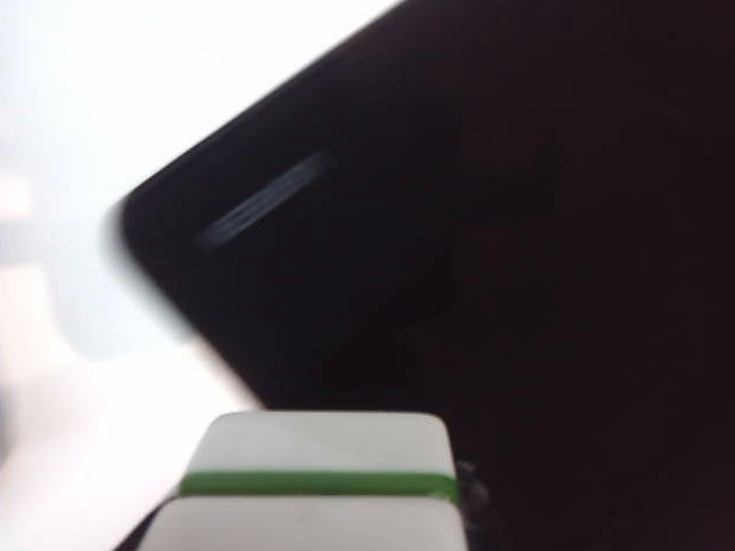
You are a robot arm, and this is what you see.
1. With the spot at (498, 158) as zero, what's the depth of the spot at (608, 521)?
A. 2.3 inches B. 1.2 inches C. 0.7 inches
A
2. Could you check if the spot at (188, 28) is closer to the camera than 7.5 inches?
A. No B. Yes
B
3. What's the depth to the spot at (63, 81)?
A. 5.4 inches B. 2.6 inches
A
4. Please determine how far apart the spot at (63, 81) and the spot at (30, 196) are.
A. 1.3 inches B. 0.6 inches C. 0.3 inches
A
